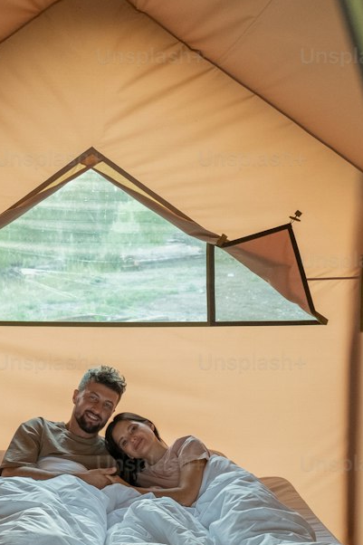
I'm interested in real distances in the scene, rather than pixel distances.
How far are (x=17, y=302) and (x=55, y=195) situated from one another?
1.61 feet

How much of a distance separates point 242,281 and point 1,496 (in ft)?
5.64

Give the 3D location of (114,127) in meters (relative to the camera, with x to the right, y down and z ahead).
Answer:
(-0.29, -0.62, 4.14)

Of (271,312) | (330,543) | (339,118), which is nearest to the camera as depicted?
(330,543)

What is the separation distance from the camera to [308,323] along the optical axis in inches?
165

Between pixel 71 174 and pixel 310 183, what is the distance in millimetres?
1009

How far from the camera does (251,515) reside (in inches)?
110

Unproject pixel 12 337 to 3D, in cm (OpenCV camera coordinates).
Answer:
(-72, 28, 411)

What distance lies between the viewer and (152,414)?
4180mm

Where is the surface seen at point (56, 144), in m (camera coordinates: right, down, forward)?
(-0.53, -0.54, 4.12)

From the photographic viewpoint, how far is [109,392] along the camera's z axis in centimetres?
379

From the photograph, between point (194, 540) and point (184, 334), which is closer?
point (194, 540)

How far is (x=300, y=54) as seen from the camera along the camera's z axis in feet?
10.4

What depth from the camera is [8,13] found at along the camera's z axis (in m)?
3.78

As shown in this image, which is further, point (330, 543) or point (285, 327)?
point (285, 327)

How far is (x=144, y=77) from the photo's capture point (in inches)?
163

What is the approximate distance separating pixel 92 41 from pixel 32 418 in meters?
1.61

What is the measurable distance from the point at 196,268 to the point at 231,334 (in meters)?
0.32

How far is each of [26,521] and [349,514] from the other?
2084 mm

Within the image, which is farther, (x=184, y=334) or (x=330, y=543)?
(x=184, y=334)

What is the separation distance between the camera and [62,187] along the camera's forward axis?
417 cm

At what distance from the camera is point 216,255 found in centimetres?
424

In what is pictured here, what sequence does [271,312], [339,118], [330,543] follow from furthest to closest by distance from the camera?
[271,312] → [339,118] → [330,543]
